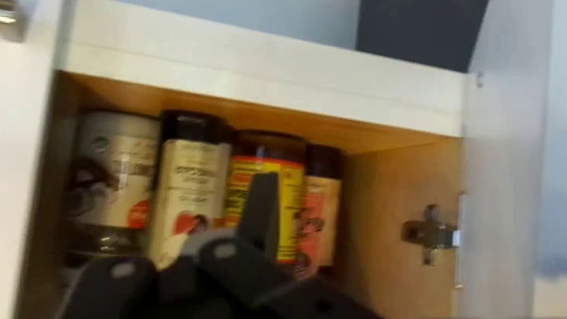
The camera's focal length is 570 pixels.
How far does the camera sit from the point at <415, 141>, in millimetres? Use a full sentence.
The z-distance from the camera to the point at <415, 141> is 444 mm.
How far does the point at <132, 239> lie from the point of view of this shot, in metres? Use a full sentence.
The distance from the camera to the point at <132, 239> is 0.471 m.
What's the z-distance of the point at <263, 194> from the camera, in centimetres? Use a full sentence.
The range from the camera to the point at <263, 194> is 14.2 cm.
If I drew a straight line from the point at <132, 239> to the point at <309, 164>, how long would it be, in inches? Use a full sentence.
In the real scene, the point at <132, 239> and the point at <309, 164> are separated by 6.5 in, point to point.
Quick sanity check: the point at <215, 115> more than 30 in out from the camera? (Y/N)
N
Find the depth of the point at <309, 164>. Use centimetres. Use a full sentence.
Seen from the camera, the point at <309, 164> lies at a depth of 52.3 cm.
